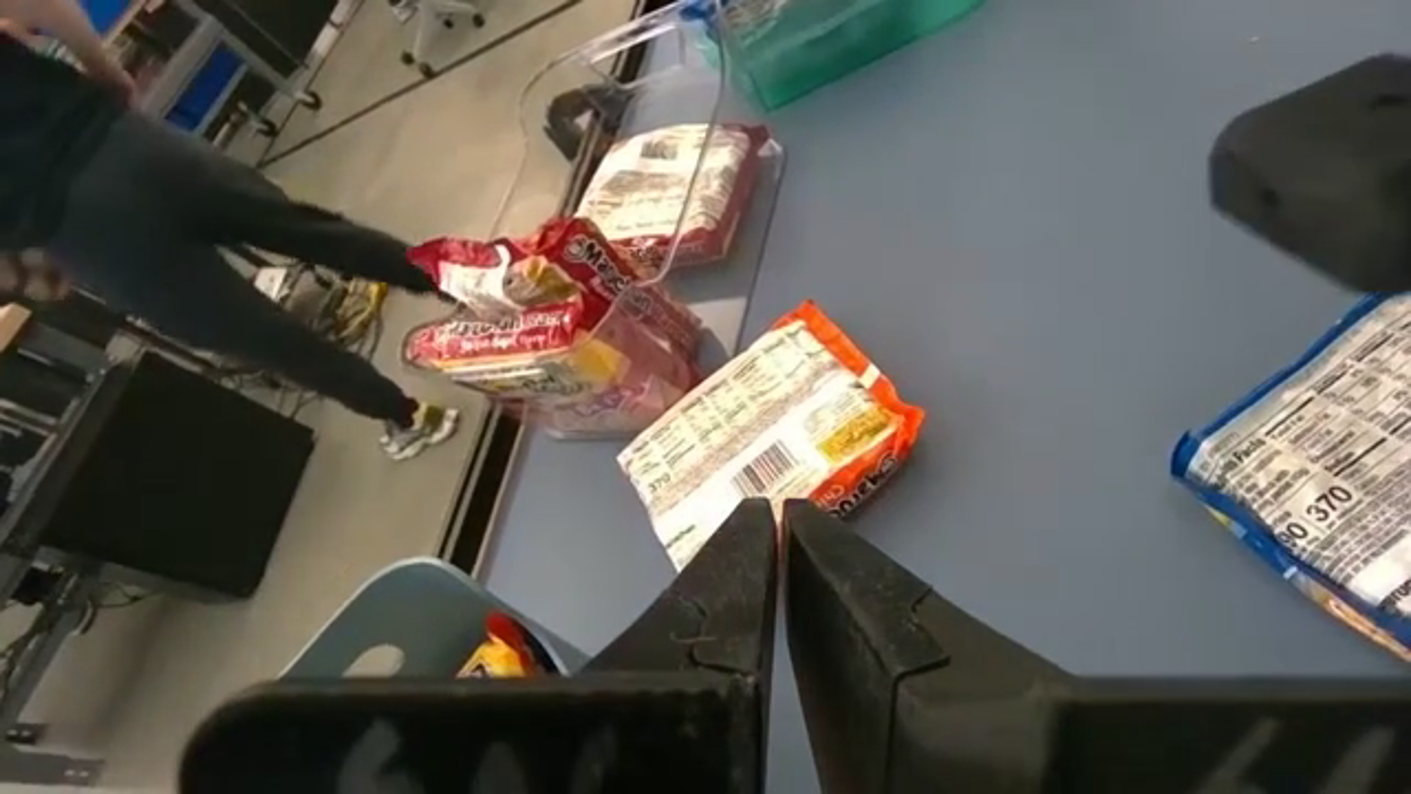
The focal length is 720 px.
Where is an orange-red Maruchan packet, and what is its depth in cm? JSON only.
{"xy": [796, 428], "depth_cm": 32.5}
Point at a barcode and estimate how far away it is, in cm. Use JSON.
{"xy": [772, 466], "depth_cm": 32.0}
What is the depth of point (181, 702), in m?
2.110
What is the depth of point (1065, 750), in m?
0.036
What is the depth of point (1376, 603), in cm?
19.6
